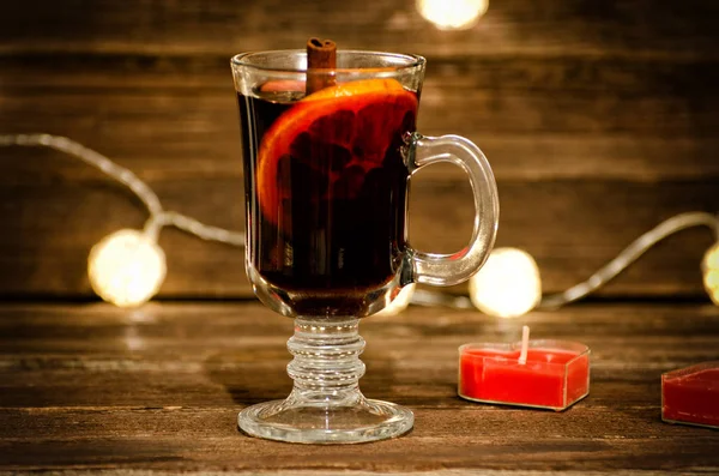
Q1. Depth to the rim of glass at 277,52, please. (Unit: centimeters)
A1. roughly 64.9 centimeters

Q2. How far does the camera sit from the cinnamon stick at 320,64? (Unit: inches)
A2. roughly 24.0 inches

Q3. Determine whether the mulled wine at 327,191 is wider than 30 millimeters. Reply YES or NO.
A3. YES

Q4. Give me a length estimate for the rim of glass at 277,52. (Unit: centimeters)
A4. roughly 7.6 centimeters

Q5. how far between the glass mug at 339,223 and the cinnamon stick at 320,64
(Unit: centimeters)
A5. roughly 6.0 centimeters

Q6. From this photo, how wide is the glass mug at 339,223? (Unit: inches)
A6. roughly 3.7 inches

